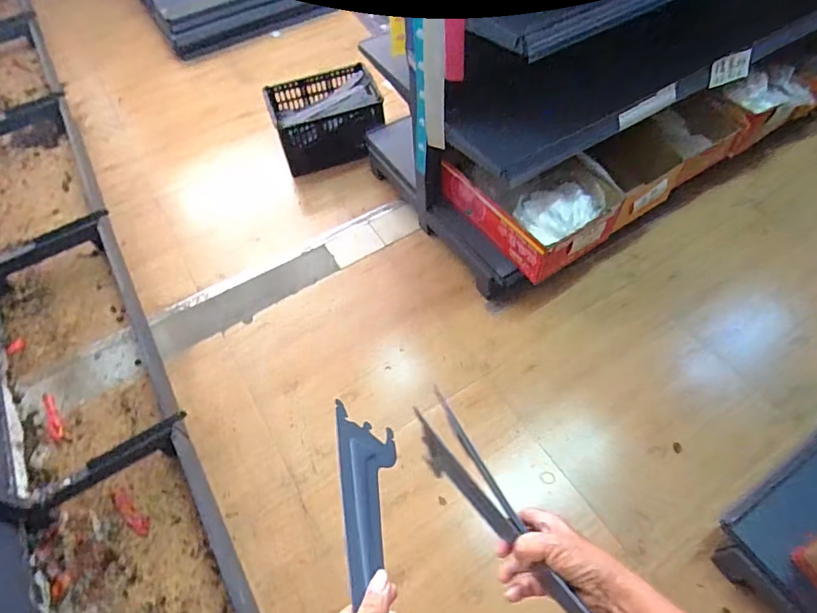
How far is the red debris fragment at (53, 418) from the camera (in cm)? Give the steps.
Opposite edges: (45, 393), (59, 442)
Real size ≈ 13.7 cm
Apparent size = √((59 − 45)² + (442 − 393)²) = 51 px
Focal length ≈ 490 px
Distance = focal length × real size / apparent size = 490 × 13.7 / 51 = 131.6 cm
